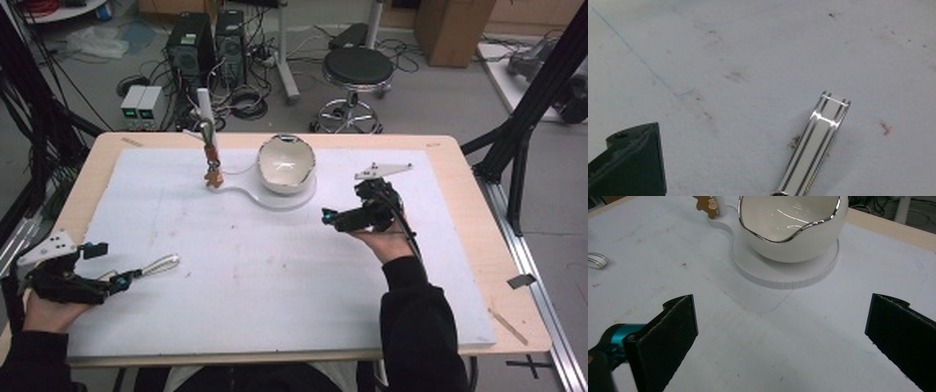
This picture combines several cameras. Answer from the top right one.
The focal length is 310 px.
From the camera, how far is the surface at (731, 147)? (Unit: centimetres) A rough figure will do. Around 18cm.
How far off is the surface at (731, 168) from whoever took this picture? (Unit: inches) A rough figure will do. Roughly 7in from the viewpoint.
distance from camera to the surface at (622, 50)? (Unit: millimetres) It's 233mm away.
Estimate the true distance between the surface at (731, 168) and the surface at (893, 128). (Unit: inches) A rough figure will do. Best guess: 4in.
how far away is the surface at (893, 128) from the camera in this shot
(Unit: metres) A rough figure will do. Close to 0.20m.
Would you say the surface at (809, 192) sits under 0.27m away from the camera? yep
